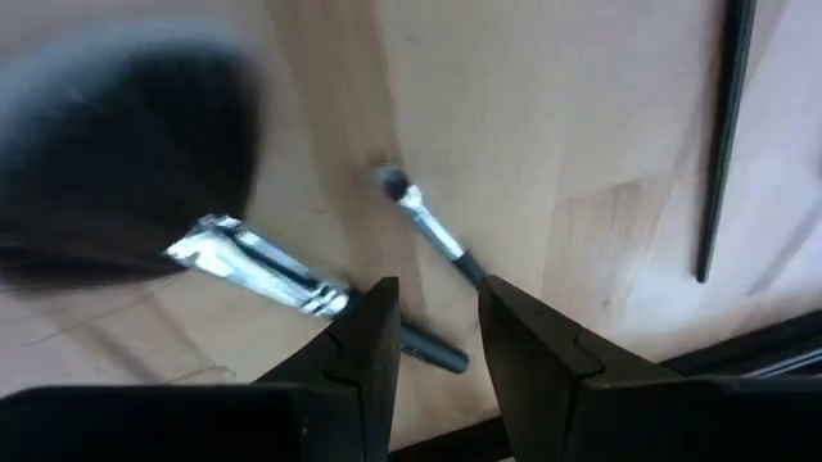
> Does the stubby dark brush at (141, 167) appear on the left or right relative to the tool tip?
left
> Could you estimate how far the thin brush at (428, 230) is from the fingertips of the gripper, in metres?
0.03
